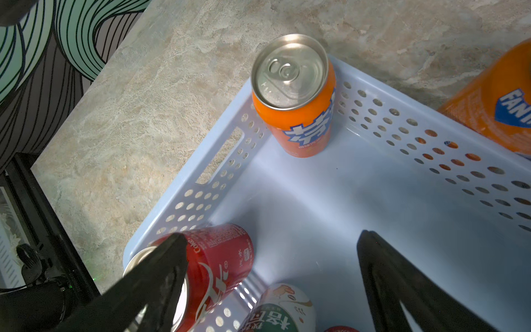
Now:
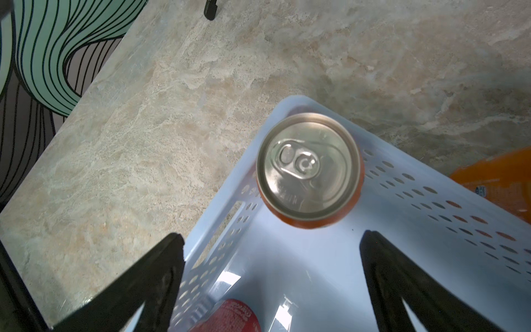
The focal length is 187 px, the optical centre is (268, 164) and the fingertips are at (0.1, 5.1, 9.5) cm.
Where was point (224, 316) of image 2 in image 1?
[222, 230]
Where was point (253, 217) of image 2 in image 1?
[252, 158]
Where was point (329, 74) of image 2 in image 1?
[326, 38]
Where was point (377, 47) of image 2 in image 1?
[370, 13]
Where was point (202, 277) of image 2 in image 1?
[206, 198]
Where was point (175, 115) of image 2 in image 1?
[189, 75]
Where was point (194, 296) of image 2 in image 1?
[198, 216]
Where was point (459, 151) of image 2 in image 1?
[436, 102]
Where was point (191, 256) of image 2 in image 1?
[193, 173]
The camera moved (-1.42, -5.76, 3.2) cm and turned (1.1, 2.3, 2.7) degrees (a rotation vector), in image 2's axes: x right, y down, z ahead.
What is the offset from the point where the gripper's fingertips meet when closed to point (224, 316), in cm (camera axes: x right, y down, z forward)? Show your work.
Match in image 1: (222, 230)
Lens distortion: small
Corrected for the turn = (222, 230) rotated by (-1.1, -2.3, -2.7) degrees = (217, 237)
Shift in y = 237 - 316 = -79 px
Pixels from centre = 237 - 164 = 73 px
Depth = (focal length * move down - pixels from centre * move ahead) / shift = (187 * (-5.76) - 73 * 3.2) / (-79) = (-1077.12 - 233.6) / (-79) = -1310.72 / (-79) = 16.6 cm
Right of the camera: about -4.0 cm
Down from the camera: about 12.7 cm
Offset = (right, down, depth) - fingertips = (-4.0, 12.7, 16.6) - (0.1, 5.1, 9.5) = (-4.1, 7.6, 7.1) cm
Would closing now pinch that exact spot? no
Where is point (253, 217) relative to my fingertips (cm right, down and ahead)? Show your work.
Match in image 1: (252, 158)
Lens distortion: small
Corrected for the turn = (252, 158) rotated by (-1.1, -2.3, -2.7) degrees = (244, 163)
Shift in y = 163 - 217 = -54 px
Pixels from centre = 163 - 164 = -1 px
Depth = (focal length * move down - pixels from centre * move ahead) / shift = (187 * (-5.76) - (-1) * 3.2) / (-54) = (-1077.12 - (-3.2)) / (-54) = -1073.92 / (-54) = 19.9 cm
Right of the camera: about -1.7 cm
Down from the camera: about 5.3 cm
Offset = (right, down, depth) - fingertips = (-1.7, 5.3, 19.9) - (0.1, 5.1, 9.5) = (-1.8, 0.2, 10.4) cm
Would closing now pinch that exact spot? no
